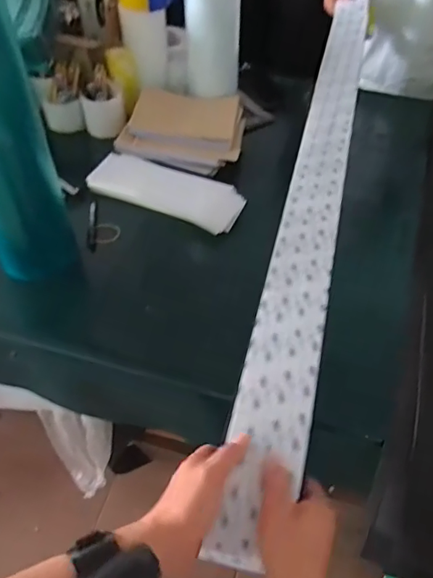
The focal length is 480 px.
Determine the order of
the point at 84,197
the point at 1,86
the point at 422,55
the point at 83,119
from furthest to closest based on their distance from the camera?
1. the point at 422,55
2. the point at 83,119
3. the point at 84,197
4. the point at 1,86

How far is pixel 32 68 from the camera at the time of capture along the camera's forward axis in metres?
1.019

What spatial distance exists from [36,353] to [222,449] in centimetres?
43.4

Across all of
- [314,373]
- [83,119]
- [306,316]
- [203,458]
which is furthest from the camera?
[83,119]

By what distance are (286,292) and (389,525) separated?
0.330m

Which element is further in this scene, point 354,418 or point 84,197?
point 354,418

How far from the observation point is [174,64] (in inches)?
43.53

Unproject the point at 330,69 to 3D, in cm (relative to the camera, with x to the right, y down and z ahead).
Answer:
(22.9, -43.3, 97.8)

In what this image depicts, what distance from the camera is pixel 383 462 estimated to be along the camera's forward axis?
2.066ft

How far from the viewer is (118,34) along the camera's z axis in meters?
1.048

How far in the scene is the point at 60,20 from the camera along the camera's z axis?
3.491ft

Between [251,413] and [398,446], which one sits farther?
[398,446]

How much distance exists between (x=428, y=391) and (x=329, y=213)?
0.288m

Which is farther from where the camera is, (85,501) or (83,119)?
(85,501)

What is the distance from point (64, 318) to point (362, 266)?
0.810 m

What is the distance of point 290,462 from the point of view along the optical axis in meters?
0.451

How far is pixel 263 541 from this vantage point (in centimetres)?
41.2

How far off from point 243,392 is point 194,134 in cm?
67.6

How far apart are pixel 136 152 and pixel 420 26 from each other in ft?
2.448

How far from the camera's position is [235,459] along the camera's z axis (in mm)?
445

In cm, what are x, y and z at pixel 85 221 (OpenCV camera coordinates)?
(-24.1, -12.2, 90.8)

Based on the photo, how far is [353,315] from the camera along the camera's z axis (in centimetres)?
123.2

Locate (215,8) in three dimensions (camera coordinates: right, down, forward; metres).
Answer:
(0.000, -0.535, 0.961)
